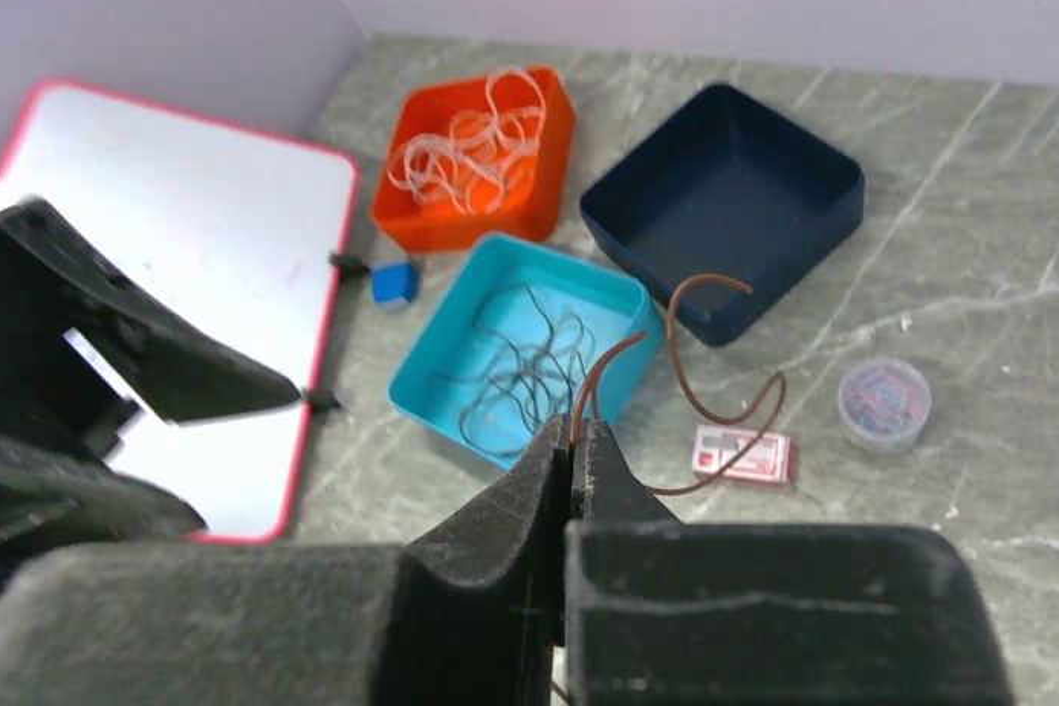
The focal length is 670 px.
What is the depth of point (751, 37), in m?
0.66
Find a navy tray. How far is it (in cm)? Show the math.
Pixel: (731, 197)
Edges: (642, 282), (807, 131)
Apparent size = √((807 - 642)² + (282 - 131)²) = 224 px
Physical size ≈ 19.4 cm
Distance = focal length × physical size / apparent size = 670 × 19.4 / 224 = 58.0 cm
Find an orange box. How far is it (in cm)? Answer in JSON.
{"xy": [430, 228], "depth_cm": 65.8}
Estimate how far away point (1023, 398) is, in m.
0.47
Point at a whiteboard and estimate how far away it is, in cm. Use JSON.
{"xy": [210, 202], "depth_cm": 66.1}
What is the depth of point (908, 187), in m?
0.57
